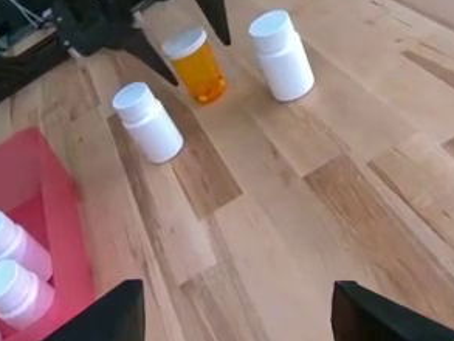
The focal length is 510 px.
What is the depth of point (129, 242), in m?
0.436
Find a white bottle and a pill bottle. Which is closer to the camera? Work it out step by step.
White bottle: pixel (284, 59), depth ≈ 42.7 cm
Pill bottle: pixel (191, 55), depth ≈ 47.2 cm
Depths: 42.7 < 47.2
Closer: white bottle
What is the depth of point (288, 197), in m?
0.387
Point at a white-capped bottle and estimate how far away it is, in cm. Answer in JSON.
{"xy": [0, 241], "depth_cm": 40.4}
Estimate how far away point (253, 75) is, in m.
0.511
